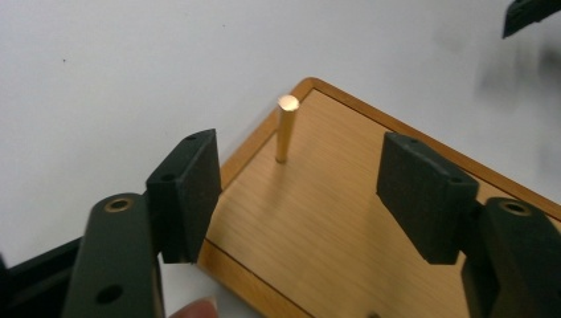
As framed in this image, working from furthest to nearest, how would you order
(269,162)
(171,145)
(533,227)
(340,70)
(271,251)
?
(340,70)
(171,145)
(269,162)
(271,251)
(533,227)

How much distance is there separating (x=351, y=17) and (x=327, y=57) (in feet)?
0.208

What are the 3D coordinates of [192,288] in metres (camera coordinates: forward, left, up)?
(0.124, 0.038, -0.056)

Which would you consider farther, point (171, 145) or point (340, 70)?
point (340, 70)

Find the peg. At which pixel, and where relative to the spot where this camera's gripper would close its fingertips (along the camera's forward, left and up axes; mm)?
(286, 130), offset (11, 2, 7)

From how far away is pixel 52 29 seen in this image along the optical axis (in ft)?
0.661

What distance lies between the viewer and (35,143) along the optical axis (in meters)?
0.152

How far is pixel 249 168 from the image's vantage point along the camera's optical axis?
133mm

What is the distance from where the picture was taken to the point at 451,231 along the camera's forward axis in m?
0.076

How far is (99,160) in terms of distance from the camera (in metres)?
0.151

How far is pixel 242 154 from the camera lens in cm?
13.6

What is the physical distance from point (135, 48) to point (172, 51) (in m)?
0.025

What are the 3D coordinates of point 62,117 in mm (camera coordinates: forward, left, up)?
(163, 124, 24)

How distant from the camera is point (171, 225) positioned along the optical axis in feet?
0.243

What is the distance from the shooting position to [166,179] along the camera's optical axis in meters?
0.074

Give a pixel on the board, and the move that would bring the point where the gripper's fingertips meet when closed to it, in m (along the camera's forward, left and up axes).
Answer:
(344, 219), offset (0.016, -0.023, -0.031)

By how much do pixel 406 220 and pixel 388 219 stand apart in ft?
0.124

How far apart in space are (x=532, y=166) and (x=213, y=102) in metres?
0.209

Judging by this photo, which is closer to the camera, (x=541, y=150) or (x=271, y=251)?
(x=271, y=251)
